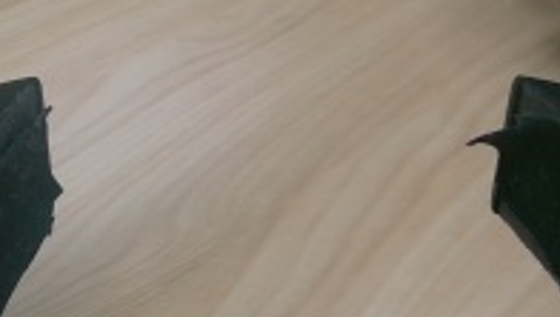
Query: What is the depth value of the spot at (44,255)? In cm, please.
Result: The camera sees the spot at (44,255) at a depth of 23.8 cm.
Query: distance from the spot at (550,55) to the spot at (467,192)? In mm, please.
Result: The actual distance between the spot at (550,55) and the spot at (467,192) is close to 131 mm.
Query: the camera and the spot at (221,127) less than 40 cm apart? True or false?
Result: true
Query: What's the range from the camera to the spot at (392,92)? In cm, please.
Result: In camera coordinates, the spot at (392,92) has a depth of 33.4 cm.
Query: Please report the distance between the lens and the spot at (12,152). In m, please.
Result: The spot at (12,152) sits 0.084 m from the camera.
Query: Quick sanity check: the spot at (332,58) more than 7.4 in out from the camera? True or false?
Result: true
